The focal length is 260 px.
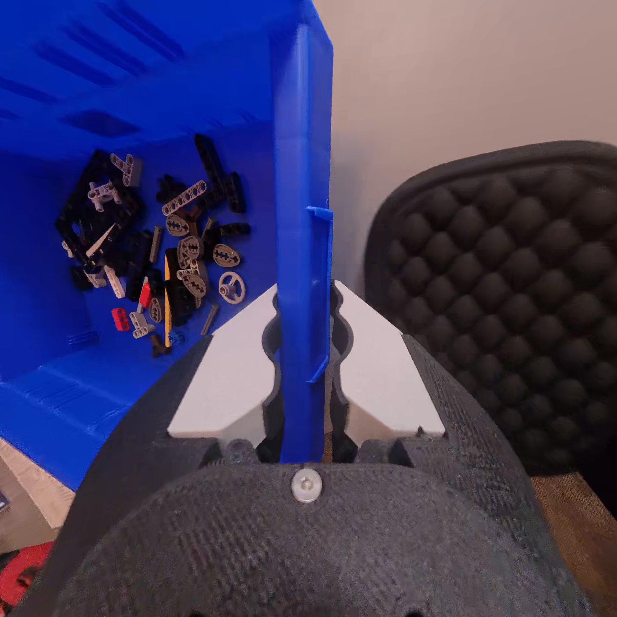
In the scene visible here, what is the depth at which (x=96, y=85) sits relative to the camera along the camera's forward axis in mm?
125

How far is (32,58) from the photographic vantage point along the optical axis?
107 millimetres

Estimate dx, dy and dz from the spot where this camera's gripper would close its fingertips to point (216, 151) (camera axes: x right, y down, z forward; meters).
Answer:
(-0.058, -0.085, 0.011)

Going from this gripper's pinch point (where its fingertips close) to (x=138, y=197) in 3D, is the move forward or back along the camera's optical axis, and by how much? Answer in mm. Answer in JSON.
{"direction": "forward", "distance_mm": 46}

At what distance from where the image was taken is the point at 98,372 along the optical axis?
0.773 ft

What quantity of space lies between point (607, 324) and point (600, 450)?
7.2 centimetres

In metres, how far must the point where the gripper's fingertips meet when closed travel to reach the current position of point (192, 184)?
0.109

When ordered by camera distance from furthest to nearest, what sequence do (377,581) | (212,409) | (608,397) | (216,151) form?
1. (216,151)
2. (608,397)
3. (212,409)
4. (377,581)

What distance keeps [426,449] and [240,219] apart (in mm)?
159

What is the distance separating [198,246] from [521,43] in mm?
196

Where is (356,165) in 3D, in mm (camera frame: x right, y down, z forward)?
(28, -84, 153)

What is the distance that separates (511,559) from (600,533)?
5.143 ft

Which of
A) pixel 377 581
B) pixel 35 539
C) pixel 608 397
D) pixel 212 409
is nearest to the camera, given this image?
pixel 377 581

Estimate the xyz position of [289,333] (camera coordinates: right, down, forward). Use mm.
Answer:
(-9, 11, 117)

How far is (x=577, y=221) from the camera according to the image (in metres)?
0.111

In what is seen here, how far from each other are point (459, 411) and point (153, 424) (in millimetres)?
79

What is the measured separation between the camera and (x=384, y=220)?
140 millimetres

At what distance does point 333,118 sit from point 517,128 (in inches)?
3.65

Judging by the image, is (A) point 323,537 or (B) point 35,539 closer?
(A) point 323,537

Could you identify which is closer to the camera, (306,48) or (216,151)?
(306,48)

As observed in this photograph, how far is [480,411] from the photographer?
0.068m

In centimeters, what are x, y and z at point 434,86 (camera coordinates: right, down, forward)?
(6.4, -11.2, 13.0)

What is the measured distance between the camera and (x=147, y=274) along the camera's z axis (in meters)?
0.208

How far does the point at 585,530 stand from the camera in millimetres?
953

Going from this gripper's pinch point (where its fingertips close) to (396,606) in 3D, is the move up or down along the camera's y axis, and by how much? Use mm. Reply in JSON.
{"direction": "down", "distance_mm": 57}

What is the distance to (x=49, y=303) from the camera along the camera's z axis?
0.812 feet

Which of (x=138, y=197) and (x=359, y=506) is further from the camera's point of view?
(x=138, y=197)
